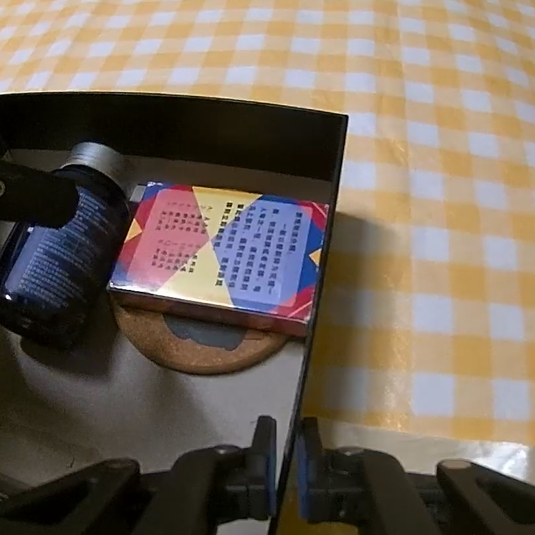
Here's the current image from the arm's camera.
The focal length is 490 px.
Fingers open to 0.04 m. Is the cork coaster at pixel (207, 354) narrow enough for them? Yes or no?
yes

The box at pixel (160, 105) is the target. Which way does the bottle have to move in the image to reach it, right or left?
right

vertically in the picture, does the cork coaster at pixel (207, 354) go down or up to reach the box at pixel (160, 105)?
up

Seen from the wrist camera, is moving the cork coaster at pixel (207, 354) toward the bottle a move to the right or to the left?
left

